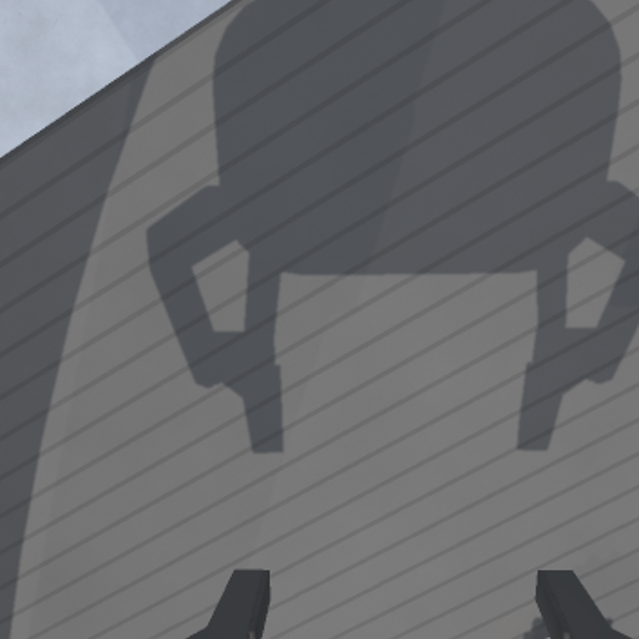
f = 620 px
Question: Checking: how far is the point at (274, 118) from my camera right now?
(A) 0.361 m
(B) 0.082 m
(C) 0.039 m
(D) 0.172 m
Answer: (D) 0.172 m

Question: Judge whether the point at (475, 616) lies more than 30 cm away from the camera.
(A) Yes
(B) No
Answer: (B) No

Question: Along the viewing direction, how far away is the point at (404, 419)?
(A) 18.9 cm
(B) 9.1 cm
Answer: (A) 18.9 cm

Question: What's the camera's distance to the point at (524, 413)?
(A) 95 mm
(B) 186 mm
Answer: (B) 186 mm

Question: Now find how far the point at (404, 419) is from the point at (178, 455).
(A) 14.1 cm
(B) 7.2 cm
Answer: (B) 7.2 cm

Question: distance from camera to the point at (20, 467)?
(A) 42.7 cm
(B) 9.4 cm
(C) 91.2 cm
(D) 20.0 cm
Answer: (D) 20.0 cm

